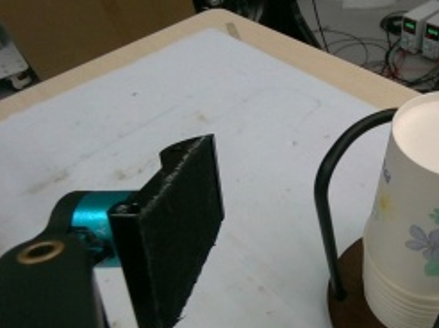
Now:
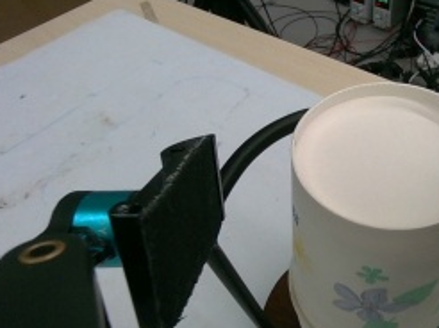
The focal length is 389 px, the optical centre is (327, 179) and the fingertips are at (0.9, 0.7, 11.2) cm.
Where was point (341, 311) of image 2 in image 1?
[411, 251]
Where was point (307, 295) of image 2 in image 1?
[383, 242]
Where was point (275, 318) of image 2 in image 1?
[341, 279]
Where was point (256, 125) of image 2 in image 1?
[324, 130]
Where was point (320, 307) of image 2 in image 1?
[393, 251]
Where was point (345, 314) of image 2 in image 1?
[413, 254]
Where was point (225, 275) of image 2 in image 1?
[324, 221]
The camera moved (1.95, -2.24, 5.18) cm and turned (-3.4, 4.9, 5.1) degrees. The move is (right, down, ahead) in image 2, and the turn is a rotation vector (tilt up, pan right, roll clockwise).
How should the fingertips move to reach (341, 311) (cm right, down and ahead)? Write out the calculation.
In image 1: (411, 251)
Lens distortion: small
Corrected for the turn = (411, 251) rotated by (3.4, -4.9, -5.1) degrees = (381, 220)
Parallax in y = 220 - 311 = -91 px
Pixels from centre = 220 - 179 = 41 px
Depth = (focal length × move down - pixels from centre × move ahead) / parallax = (389 × (-2.24) - 41 × 5.18) / (-91) = (-871.36 - 212.38) / (-91) = -1083.74 / (-91) = 11.9 cm
Right of the camera = (x - centre x) × depth / focal length = (341 - 327) × 11.9 / 389 = 0.4 cm
Down from the camera = (y - centre y) × depth / focal length = (311 - 179) × 11.9 / 389 = 4.0 cm
Offset = (right, down, depth) - fingertips = (0.4, 4.0, 11.9) - (0.9, 0.7, 11.2) = (-0.5, 3.3, 0.7) cm
If I closed now, would that point be between the fingertips? no
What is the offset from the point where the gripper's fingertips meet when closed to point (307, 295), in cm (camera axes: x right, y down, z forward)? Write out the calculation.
In image 1: (383, 242)
Lens distortion: small
Corrected for the turn = (383, 242) rotated by (3.4, -4.9, -5.1) degrees = (353, 214)
Parallax in y = 214 - 295 = -81 px
Pixels from centre = 214 - 179 = 35 px
Depth = (focal length × move down - pixels from centre × move ahead) / parallax = (389 × (-2.24) - 35 × 5.18) / (-81) = (-871.36 - 181.3) / (-81) = -1052.66 / (-81) = 13.0 cm
Right of the camera = (x - centre x) × depth / focal length = (307 - 327) × 13.0 / 389 = -0.7 cm
Down from the camera = (y - centre y) × depth / focal length = (295 - 179) × 13.0 / 389 = 3.9 cm
Offset = (right, down, depth) - fingertips = (-0.7, 3.9, 13.0) - (0.9, 0.7, 11.2) = (-1.6, 3.2, 1.8) cm
If I closed now, would that point be between the fingertips? no
